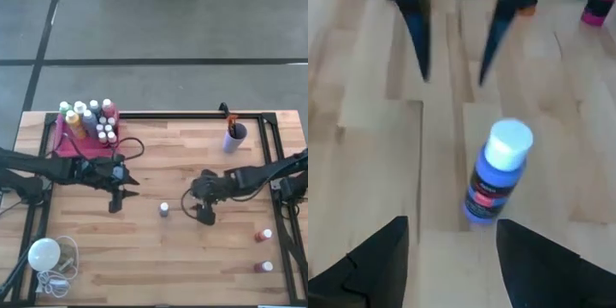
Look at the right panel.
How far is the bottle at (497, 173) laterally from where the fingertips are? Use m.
0.037 m right
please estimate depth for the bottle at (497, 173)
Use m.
about 0.205 m
